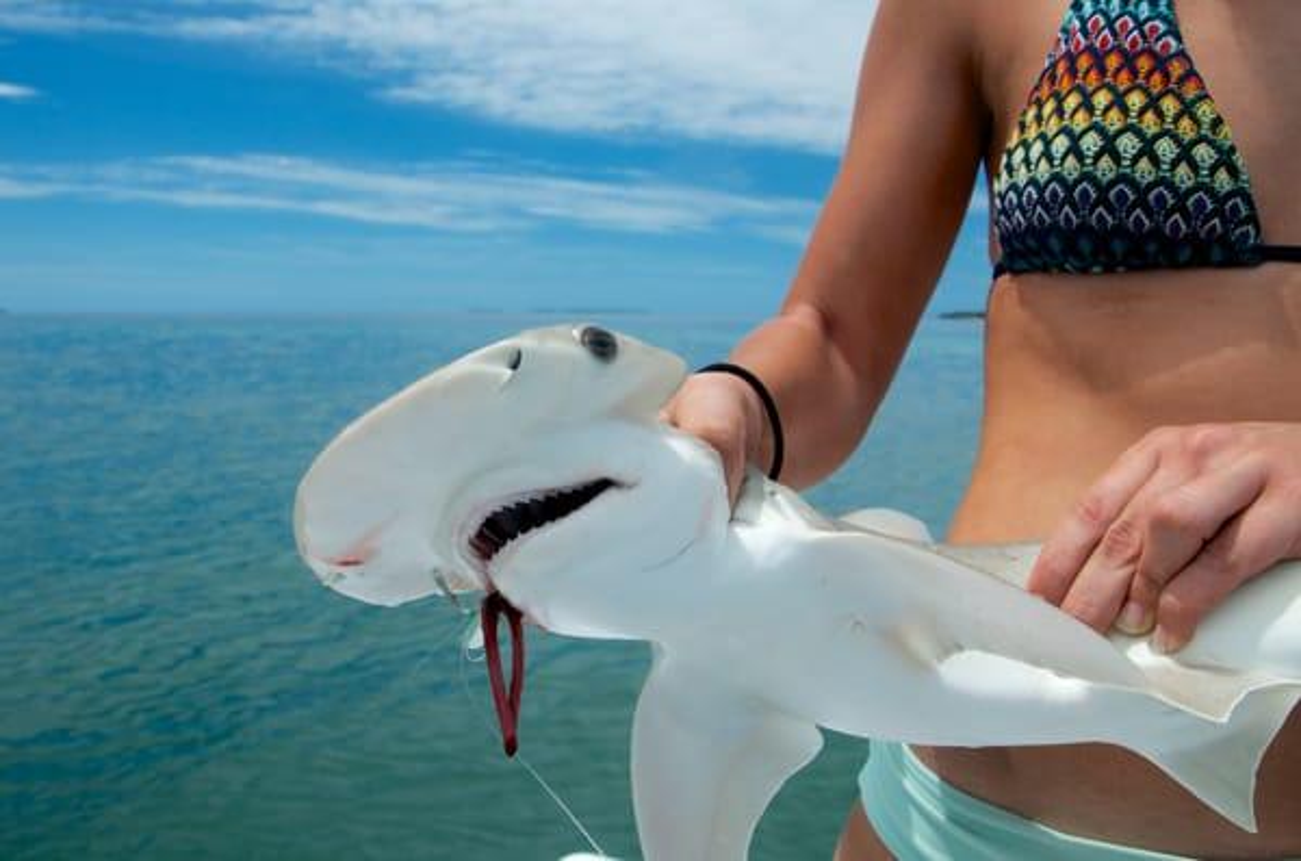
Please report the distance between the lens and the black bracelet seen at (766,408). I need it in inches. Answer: 31.2
